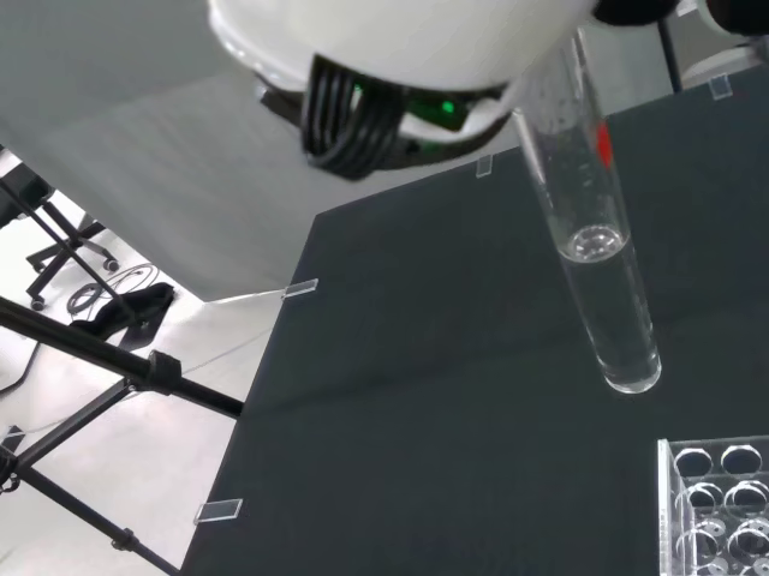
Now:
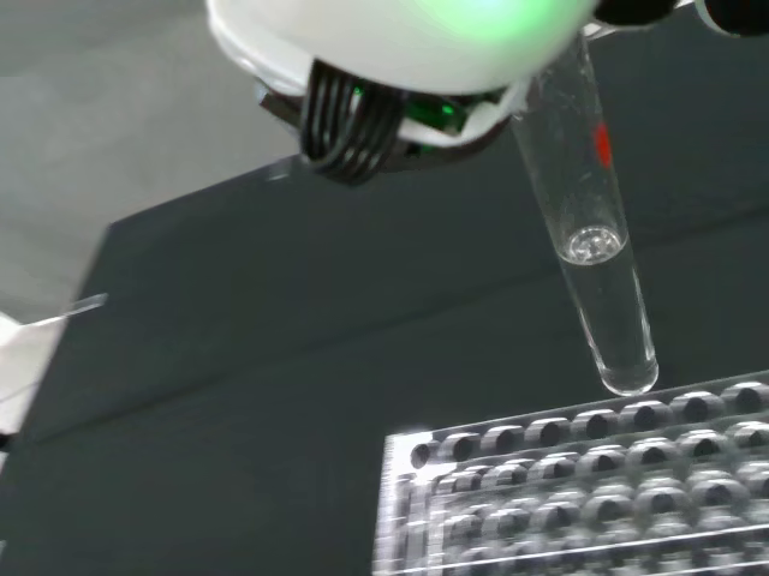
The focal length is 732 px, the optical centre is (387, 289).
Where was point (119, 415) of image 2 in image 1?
[341, 395]
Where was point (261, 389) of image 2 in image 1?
[483, 381]
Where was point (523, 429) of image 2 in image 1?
out of view
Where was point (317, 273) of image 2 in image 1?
[535, 268]
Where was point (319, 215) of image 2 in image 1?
[532, 211]
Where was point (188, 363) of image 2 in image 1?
[404, 349]
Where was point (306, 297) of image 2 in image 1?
[525, 292]
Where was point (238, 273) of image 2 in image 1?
[449, 265]
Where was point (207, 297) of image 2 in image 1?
[419, 287]
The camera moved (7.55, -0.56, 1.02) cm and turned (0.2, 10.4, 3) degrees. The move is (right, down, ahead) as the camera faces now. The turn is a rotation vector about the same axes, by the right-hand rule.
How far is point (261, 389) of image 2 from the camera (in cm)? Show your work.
In image 1: (483, 381)
Lens distortion: small
Without the rotation = (483, 381) rotated by (-0.2, -10.4, -3) degrees = (354, 381)
Parallax in x = 354 − 261 = 93 px
Pixels from centre = 354 − 387 = -33 px
Depth = (focal length × move right − pixels from centre × move ahead) / parallax = (732 × 7.55 − (-33) × 1.02) / 93 = (5526.6 − (-33.66)) / 93 = 5560.26 / 93 = 59.8 cm
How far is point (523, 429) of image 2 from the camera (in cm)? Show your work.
In image 1: out of view, so can't triangulate
Estimated depth ≈ 46.9 cm
